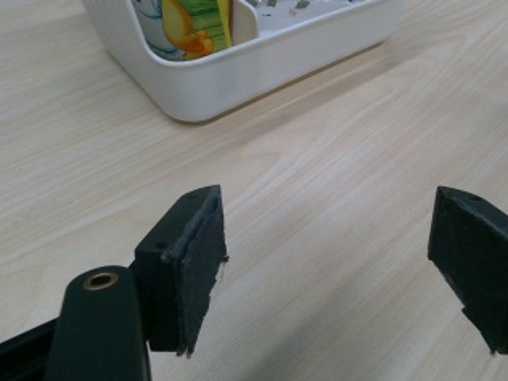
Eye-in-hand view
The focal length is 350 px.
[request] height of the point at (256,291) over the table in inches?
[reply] 0.0
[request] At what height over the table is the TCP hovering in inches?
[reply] 2.6
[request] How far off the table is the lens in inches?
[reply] 6.3
